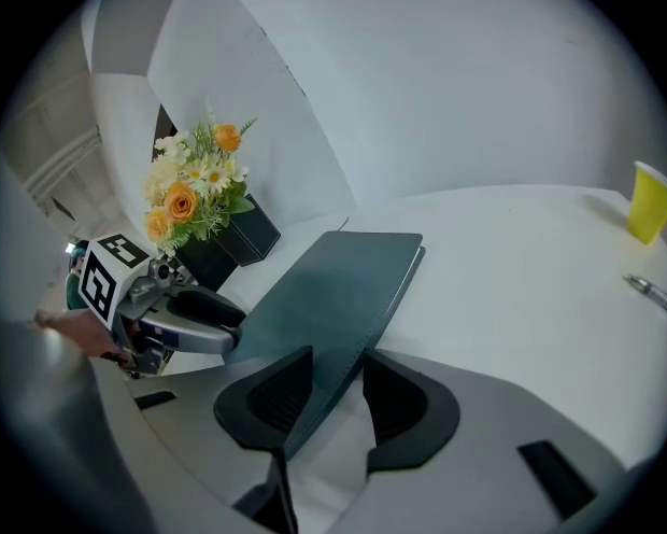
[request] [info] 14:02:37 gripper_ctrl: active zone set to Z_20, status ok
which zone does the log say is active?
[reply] Z_20
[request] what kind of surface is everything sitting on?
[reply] it's all on a smooth white table next to a pale wall.
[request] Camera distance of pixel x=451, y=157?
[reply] 0.191 m.
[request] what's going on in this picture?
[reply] a gripper is closing around the edge of a dark green folder or notebook on a white table, with another gripper, some flowers, a yellow cup and a pen nearby.
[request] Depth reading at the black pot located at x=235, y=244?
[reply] 0.318 m.
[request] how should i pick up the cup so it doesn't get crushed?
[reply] gently, with a light grip around its sides
